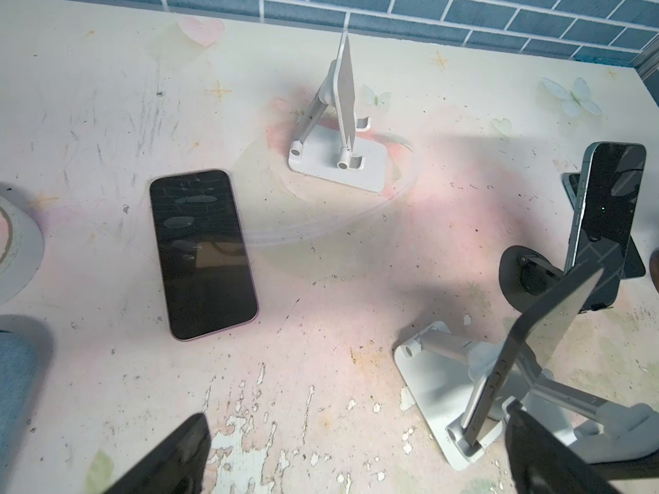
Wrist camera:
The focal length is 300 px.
Query: In a mirrored copy of this image, which would be further right, the phone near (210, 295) or the tape roll?
Result: the tape roll
Query: If a robot asked for the item further right, in the camera's view, chose wrongly, which did it take, the tape roll or the phone?
Result: the tape roll
